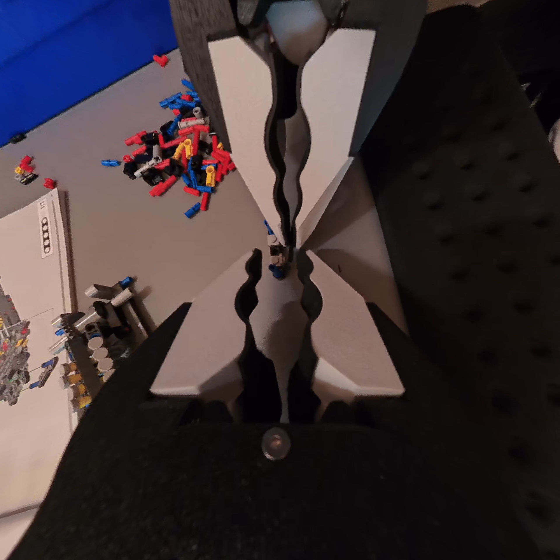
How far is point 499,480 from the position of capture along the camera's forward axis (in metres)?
0.108

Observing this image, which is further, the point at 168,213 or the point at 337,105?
the point at 168,213

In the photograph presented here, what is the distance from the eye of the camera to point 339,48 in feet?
0.281

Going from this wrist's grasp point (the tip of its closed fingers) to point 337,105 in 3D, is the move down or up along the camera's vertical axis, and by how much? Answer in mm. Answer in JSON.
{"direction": "up", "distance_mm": 57}

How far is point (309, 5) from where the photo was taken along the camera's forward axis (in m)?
0.092

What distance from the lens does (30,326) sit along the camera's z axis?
204 mm

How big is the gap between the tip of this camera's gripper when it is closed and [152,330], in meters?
0.116

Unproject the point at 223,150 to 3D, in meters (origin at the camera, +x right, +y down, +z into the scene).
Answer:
(-0.049, -0.112, 0.204)

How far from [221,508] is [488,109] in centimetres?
22.9

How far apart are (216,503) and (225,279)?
0.079 metres

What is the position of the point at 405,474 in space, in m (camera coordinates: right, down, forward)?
(0.024, 0.038, 0.045)

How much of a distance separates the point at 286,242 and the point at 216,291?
67mm

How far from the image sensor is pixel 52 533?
41mm

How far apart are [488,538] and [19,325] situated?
312 mm

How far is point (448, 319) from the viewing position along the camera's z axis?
12.7 centimetres

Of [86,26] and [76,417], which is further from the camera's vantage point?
[86,26]

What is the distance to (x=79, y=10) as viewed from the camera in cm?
20.0

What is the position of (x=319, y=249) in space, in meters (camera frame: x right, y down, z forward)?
(0.029, -0.022, 0.171)

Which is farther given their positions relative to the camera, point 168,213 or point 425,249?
point 168,213

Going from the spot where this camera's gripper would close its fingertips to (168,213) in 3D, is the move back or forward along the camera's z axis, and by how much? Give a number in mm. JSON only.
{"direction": "forward", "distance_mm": 52}

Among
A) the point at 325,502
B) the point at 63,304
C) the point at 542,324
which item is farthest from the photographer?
the point at 63,304

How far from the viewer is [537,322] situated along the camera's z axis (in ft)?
0.386

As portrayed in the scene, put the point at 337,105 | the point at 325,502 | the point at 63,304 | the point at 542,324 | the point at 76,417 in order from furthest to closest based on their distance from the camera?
1. the point at 63,304
2. the point at 76,417
3. the point at 542,324
4. the point at 337,105
5. the point at 325,502

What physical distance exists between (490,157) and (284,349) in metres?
0.173

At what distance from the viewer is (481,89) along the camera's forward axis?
151 mm

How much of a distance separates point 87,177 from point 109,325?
163 millimetres

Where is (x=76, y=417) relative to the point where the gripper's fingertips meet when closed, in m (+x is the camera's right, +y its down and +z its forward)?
(-0.151, 0.117, 0.022)
